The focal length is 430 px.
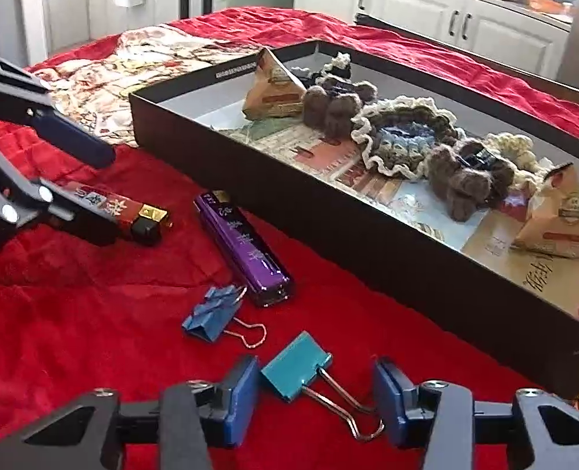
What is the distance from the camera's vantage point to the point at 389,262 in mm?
191

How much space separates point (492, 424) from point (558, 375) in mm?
101

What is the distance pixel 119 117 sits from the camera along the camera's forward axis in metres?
0.341

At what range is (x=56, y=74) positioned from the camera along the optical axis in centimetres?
43.4

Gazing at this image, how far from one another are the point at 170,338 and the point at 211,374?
0.026 metres

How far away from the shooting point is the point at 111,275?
20.3cm

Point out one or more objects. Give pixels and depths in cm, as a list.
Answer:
- blue metal binder clip (211,320): 17.7 cm
- glossy purple rectangular lighter (243,247): 21.1 cm
- shallow black cardboard box (379,248): 19.1 cm

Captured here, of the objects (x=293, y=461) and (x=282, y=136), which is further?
(x=282, y=136)

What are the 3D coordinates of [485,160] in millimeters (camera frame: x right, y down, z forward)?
(118, -47, 242)

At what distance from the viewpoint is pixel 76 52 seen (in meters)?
0.484

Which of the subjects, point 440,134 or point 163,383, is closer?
point 163,383

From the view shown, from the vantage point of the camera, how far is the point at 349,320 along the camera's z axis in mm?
190

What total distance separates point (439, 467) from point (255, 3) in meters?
2.345

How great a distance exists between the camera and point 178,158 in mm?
270

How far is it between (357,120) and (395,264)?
0.133 metres

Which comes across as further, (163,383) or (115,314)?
(115,314)

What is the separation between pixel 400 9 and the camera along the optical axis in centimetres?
166.4

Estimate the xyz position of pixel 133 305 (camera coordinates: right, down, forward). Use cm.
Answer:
(-7.2, 3.2, 19.0)
